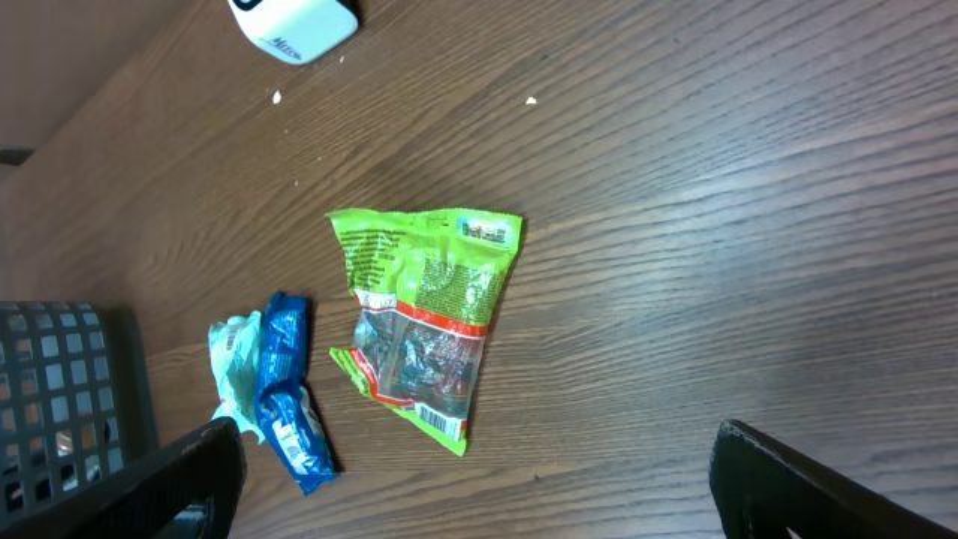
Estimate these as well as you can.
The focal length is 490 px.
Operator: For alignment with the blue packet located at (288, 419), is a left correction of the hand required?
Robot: yes
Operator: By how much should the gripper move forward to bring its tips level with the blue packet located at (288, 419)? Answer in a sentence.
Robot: The forward distance from the fingertips along the approach axis to the blue packet located at (288, 419) is 10.7 inches.
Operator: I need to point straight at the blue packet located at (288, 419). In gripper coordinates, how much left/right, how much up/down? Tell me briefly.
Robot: Shift 6.8 inches left and 9.5 inches down.
